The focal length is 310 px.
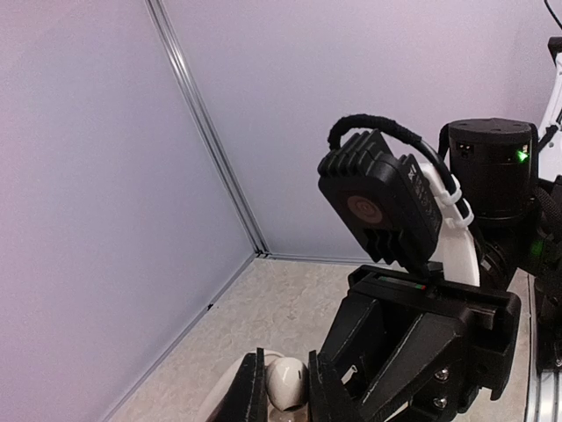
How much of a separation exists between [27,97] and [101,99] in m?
0.173

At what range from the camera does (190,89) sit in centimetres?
75.3

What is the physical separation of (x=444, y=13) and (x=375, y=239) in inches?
19.57

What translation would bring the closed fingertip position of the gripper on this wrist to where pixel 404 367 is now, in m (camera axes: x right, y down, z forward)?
(0.046, 0.009, 0.008)

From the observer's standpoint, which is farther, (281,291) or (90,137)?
(281,291)

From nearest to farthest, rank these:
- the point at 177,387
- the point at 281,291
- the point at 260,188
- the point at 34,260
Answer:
the point at 34,260
the point at 177,387
the point at 281,291
the point at 260,188

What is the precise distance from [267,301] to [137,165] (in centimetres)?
43.6

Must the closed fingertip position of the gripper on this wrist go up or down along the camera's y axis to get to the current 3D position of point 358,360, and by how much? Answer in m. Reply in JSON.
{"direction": "down", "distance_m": 0.019}

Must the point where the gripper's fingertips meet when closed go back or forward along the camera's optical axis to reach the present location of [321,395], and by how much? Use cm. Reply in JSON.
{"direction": "back", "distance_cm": 2.7}

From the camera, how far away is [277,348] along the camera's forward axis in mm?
566

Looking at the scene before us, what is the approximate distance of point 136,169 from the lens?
2.140 feet

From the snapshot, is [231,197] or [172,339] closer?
[172,339]

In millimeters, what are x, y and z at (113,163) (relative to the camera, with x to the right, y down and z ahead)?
(-368, -106, 606)

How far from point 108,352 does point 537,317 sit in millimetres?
837

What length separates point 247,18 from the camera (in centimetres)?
58.1

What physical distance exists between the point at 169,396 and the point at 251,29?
789 mm

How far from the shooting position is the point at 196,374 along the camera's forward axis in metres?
0.562

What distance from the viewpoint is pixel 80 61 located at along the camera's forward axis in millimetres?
524

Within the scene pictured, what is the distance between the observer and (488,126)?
0.504ft

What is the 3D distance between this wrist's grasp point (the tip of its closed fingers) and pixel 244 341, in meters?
0.570

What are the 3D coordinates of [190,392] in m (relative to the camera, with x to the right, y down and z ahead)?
(-0.179, 0.356, 0.522)

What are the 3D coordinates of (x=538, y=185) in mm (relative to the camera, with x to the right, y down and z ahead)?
(171, -18, 156)

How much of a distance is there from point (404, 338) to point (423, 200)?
0.057 metres

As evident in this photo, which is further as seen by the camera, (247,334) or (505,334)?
(247,334)

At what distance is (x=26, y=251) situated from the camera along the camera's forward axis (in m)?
0.445

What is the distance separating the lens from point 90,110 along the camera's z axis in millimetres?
554

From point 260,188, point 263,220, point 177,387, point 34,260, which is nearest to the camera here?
point 34,260
